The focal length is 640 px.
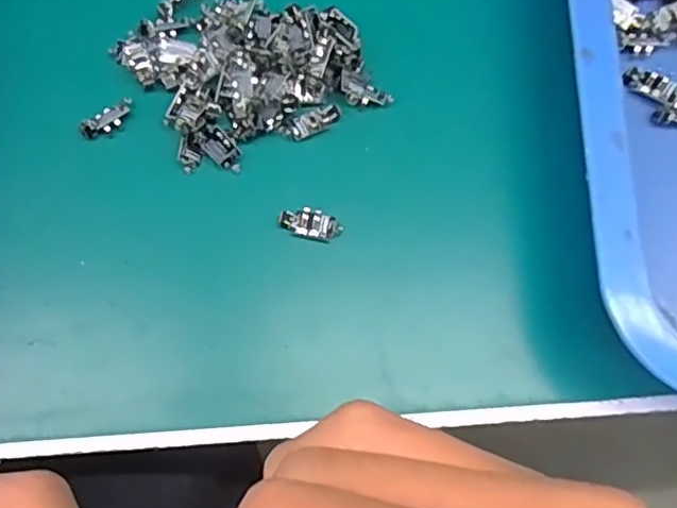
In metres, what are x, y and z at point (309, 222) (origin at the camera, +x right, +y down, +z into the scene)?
(-0.015, -0.013, 0.279)

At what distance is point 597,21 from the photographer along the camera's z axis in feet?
0.957

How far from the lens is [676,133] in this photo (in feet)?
1.035

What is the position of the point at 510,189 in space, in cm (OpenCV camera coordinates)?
(7.7, -2.9, 32.2)

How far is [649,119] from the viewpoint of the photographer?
0.317 m

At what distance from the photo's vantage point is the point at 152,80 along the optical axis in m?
0.290

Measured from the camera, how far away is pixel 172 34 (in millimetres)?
301

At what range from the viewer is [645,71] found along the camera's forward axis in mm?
322

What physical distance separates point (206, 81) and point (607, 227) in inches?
6.96

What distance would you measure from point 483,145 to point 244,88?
0.117m

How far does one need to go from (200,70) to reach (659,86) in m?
0.206

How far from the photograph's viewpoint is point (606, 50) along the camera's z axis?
286 mm

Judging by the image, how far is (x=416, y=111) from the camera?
0.317m

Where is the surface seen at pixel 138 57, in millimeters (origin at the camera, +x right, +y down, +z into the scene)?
(-94, -90, 288)

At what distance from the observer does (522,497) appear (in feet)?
0.354
